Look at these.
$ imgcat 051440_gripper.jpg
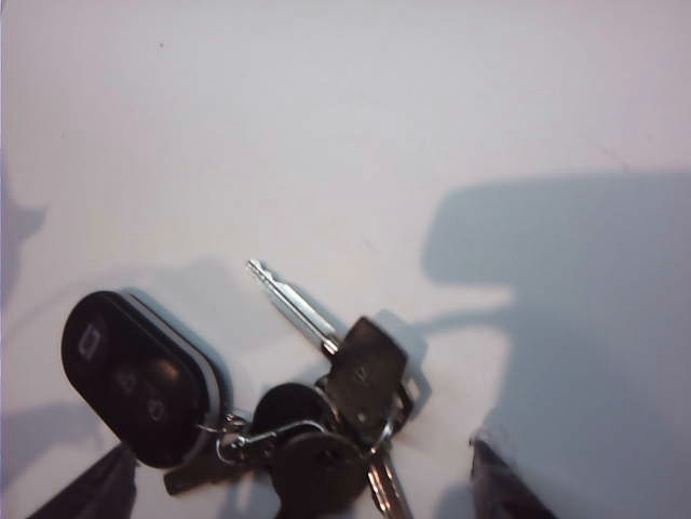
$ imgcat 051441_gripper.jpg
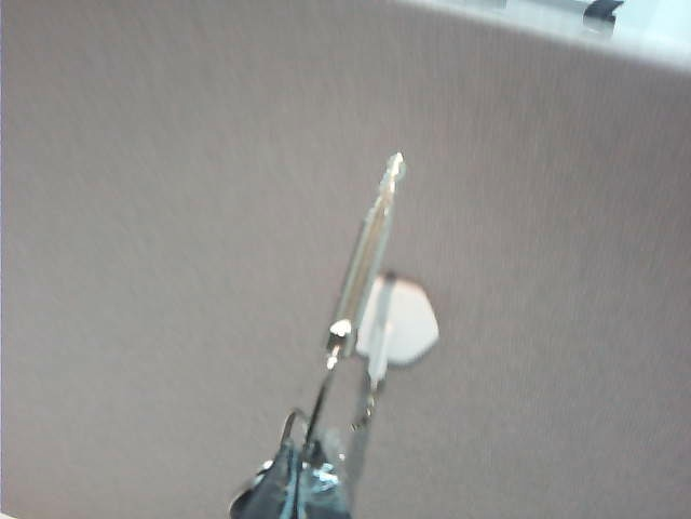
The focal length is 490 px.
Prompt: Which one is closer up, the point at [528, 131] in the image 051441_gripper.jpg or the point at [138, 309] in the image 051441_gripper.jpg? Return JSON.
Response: {"answer": "point at [528, 131] in the image 051441_gripper.jpg"}

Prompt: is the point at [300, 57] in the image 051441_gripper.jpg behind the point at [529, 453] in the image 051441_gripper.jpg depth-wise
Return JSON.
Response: {"answer": false}

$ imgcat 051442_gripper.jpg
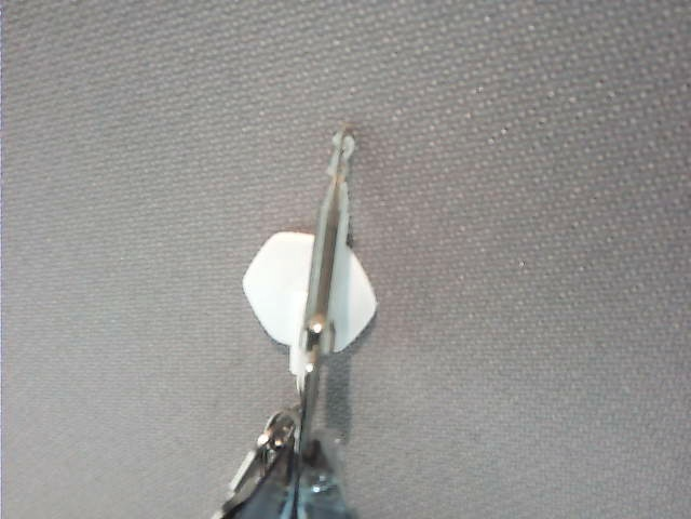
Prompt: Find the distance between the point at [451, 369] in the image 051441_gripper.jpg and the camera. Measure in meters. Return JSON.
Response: {"answer_m": 0.16}

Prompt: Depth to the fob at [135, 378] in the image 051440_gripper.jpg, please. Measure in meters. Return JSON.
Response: {"answer_m": 0.15}

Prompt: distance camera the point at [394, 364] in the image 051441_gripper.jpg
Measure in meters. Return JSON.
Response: {"answer_m": 0.16}

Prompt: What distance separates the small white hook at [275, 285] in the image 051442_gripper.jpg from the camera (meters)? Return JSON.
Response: {"answer_m": 0.12}

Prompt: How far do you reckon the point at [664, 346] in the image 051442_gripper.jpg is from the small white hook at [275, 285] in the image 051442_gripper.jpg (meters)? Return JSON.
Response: {"answer_m": 0.09}

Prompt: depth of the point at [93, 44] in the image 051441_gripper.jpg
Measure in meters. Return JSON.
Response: {"answer_m": 0.14}

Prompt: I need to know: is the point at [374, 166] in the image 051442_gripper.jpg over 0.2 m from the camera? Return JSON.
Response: {"answer": false}

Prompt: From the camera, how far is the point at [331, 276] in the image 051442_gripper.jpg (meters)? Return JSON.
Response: {"answer_m": 0.11}

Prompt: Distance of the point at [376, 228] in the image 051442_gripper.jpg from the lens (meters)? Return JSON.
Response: {"answer_m": 0.11}

